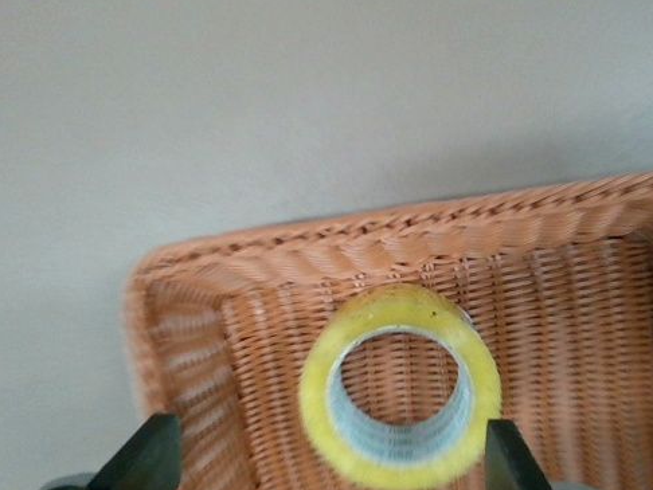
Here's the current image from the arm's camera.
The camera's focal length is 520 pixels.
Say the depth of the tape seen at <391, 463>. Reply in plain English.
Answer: The distance between the lens and the tape seen at <391, 463> is 293 mm.
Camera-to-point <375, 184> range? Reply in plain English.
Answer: The camera's distance to point <375, 184> comes out to 332 mm.
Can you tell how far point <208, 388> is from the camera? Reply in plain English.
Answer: From the look of it, point <208, 388> is 337 mm from the camera.
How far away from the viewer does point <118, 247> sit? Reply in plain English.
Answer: Point <118, 247> sits 361 mm from the camera.
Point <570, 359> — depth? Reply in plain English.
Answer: The camera is separated from point <570, 359> by 318 mm.
